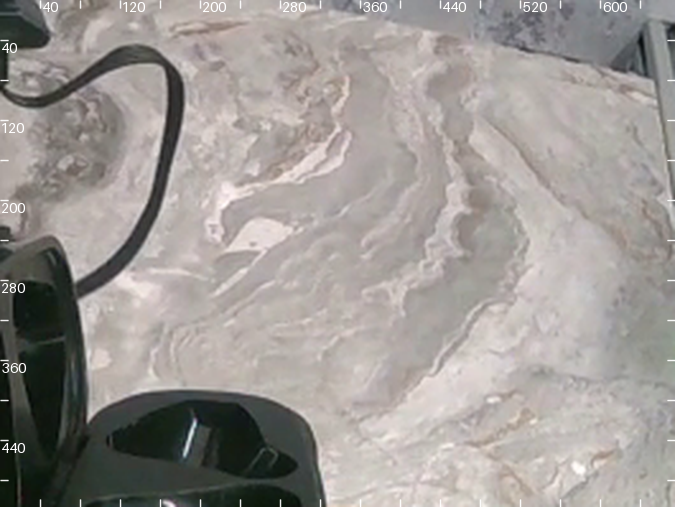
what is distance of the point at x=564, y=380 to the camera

Estimated at 0.452 m.

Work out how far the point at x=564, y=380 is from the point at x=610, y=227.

That's roughly 0.115 m.

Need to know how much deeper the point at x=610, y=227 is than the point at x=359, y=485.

It's 0.146 m farther away.

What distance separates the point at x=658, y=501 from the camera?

It's 0.416 m away.

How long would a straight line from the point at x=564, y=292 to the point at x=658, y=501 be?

Around 0.112 m, point to point.

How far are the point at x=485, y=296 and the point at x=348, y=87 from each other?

Roughly 0.169 m.

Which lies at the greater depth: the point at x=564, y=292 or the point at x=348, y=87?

The point at x=348, y=87 is more distant.

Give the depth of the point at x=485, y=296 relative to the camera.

It's 0.480 m away.

